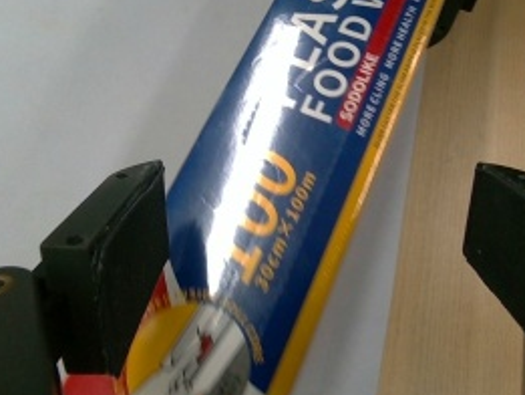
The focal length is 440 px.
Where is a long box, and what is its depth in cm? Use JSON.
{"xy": [266, 198], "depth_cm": 11.4}
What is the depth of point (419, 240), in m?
0.23
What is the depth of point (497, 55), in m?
0.28
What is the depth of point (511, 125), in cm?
26.4
